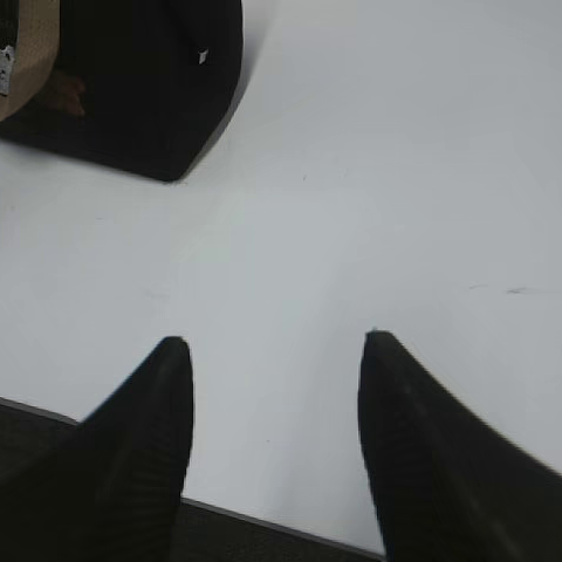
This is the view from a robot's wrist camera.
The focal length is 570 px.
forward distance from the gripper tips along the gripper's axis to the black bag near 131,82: 296 millimetres
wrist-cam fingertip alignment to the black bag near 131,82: 91 millimetres to the left and 22 millimetres up
